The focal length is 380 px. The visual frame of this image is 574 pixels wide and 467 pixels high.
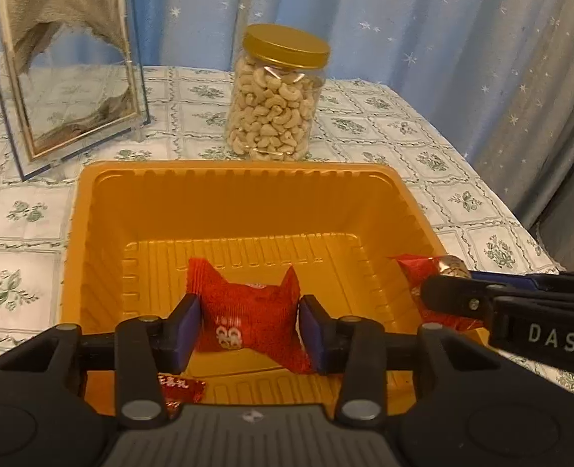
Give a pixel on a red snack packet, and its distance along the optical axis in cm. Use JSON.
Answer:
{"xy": [244, 318], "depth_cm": 14.2}

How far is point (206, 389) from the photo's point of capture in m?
0.225

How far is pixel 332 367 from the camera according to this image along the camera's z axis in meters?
0.099

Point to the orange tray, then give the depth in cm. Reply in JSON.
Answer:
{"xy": [242, 200], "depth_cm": 30.1}

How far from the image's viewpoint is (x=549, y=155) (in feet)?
3.455

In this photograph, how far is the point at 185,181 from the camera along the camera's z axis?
0.275 metres

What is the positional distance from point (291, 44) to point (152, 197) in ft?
0.671

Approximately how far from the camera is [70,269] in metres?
0.190

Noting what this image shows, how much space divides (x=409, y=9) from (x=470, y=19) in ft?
0.784

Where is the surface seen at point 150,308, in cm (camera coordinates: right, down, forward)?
(-9.9, 5.6, 25.8)

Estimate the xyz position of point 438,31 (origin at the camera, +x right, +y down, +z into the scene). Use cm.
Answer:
(36.3, -45.9, 73.0)

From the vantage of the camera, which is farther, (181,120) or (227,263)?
(181,120)

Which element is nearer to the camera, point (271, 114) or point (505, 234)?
point (271, 114)

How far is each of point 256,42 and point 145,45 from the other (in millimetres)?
334

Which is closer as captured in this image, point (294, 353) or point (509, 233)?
point (294, 353)

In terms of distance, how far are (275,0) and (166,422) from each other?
675 millimetres

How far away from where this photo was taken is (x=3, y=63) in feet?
0.756

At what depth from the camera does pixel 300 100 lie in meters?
0.375

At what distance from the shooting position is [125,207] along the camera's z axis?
0.886ft
